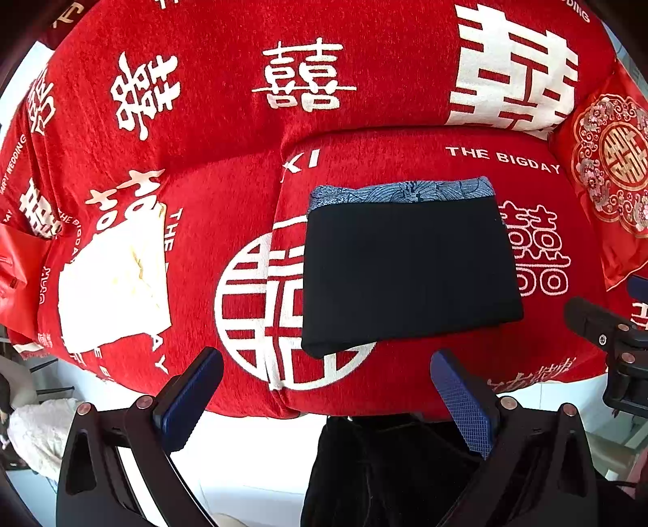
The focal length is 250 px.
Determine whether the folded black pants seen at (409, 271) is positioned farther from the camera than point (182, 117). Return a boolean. False
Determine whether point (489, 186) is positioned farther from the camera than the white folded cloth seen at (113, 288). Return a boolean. False
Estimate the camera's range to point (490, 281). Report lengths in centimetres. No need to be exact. About 25 centimetres.
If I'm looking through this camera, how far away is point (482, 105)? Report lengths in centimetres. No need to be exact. About 32 centimetres.
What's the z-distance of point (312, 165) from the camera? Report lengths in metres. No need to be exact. About 0.44 metres.
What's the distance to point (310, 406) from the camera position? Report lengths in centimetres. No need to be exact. About 36 centimetres.
